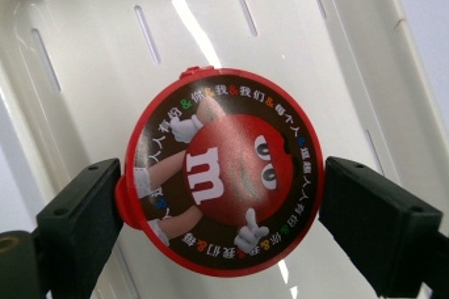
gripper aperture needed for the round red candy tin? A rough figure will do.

roughly 6 cm

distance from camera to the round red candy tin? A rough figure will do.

roughly 8 cm

